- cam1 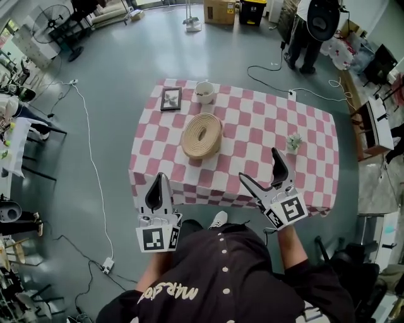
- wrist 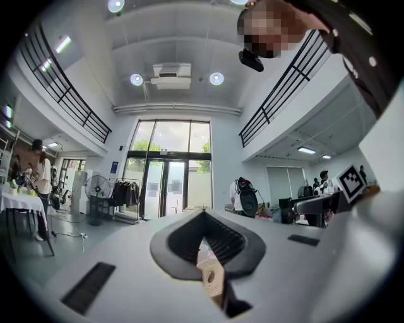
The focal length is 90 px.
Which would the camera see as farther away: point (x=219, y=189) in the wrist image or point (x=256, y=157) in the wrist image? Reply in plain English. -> Point (x=256, y=157) in the wrist image is the farther one.
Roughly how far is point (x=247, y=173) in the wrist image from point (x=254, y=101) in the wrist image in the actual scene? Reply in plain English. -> They're about 2.81 metres apart.
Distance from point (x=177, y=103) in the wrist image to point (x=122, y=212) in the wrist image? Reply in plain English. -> Best guess: 4.89 metres.
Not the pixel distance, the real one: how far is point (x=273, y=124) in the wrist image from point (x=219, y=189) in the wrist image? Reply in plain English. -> About 2.59 metres.
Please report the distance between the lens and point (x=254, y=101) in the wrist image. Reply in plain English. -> 2.94 metres from the camera.
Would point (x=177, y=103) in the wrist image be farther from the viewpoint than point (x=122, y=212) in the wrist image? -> Yes
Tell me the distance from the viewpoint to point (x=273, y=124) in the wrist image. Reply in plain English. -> 1.99 metres.
